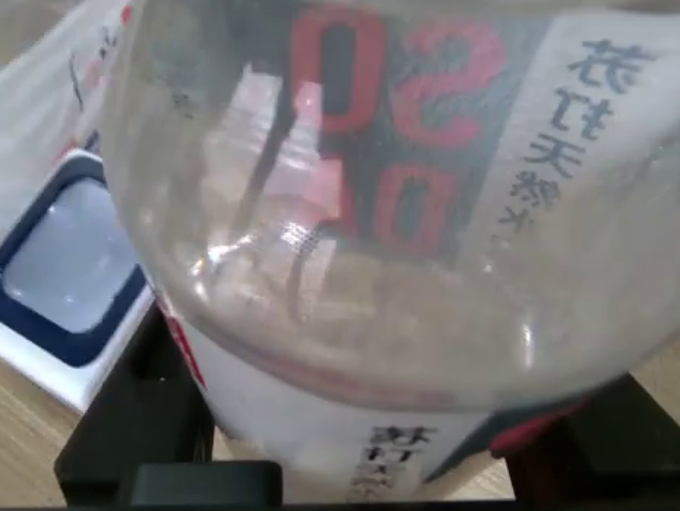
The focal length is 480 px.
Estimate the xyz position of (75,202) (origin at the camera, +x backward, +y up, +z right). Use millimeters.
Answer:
(-228, 26, -133)

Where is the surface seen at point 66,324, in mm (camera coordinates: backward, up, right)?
(-199, -30, -120)

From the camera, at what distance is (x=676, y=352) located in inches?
9.67

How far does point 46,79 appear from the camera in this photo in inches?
9.57

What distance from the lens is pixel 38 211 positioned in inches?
8.85

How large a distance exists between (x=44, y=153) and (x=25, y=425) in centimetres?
15.0

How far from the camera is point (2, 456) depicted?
22.5 cm

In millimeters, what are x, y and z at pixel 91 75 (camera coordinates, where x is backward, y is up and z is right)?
(-265, 105, -145)

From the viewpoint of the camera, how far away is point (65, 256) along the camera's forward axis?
21.5 cm

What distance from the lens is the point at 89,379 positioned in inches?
7.36

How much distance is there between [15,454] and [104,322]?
0.099m

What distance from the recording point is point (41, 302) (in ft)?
0.671

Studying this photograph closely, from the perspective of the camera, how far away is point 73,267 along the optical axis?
8.34 inches

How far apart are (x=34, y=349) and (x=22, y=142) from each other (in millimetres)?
121

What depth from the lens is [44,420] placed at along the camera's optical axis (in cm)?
23.3
